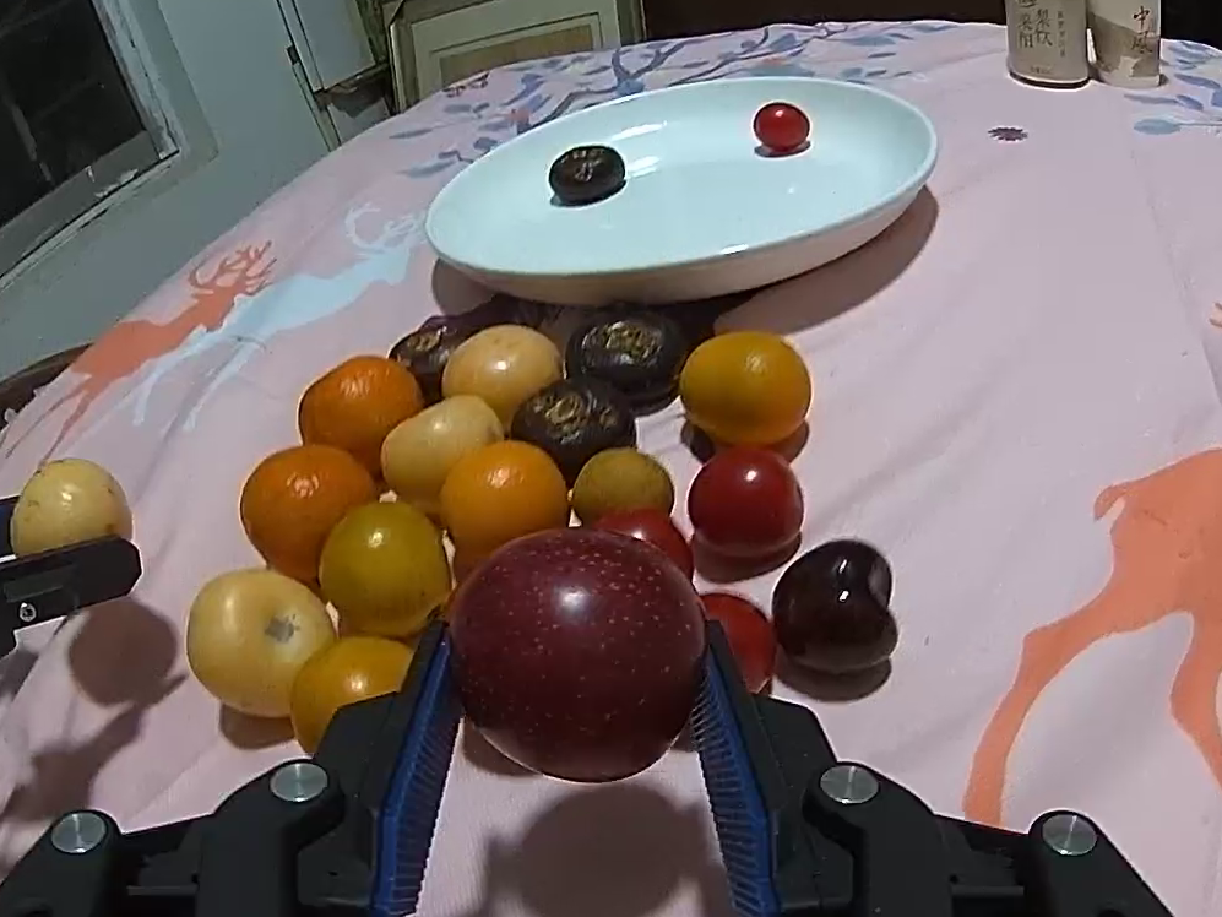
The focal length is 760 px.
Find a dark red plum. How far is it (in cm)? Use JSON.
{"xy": [580, 652], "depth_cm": 9.8}
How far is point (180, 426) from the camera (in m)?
0.316
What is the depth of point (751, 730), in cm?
8.5
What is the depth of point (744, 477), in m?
0.189
